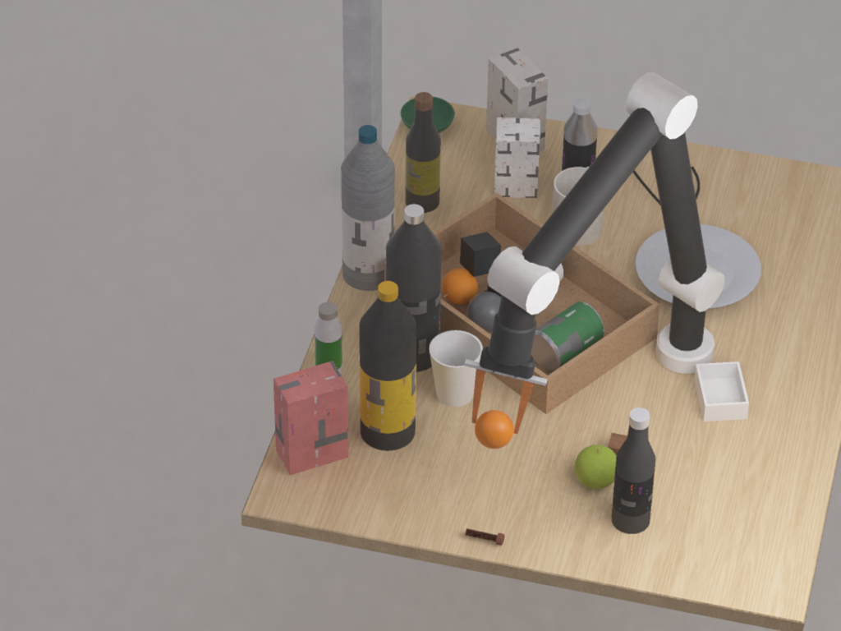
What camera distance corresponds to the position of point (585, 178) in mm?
4266

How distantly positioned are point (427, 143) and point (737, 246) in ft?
1.818

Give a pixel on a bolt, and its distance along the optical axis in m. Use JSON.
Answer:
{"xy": [486, 536], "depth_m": 4.449}

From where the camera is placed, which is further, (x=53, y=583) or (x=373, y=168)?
(x=53, y=583)

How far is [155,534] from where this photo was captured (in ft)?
18.421

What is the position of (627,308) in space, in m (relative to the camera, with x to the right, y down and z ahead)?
(0.342, -0.012, 4.798)

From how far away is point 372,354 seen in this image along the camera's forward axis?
446.1 cm

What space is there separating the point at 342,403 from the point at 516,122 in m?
0.738

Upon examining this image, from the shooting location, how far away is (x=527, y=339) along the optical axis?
14.097ft

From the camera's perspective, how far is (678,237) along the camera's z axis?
177.66 inches

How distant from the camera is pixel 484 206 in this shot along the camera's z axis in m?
4.918

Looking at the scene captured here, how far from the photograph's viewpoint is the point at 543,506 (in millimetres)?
4514

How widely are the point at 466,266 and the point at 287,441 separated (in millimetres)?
501

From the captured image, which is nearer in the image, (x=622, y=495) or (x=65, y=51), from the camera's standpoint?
(x=622, y=495)

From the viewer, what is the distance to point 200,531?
221.27 inches

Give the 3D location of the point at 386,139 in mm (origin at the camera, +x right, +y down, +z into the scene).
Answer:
(-76, -393, 6482)

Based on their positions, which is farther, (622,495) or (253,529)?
(253,529)

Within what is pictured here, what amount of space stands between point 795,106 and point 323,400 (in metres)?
2.405
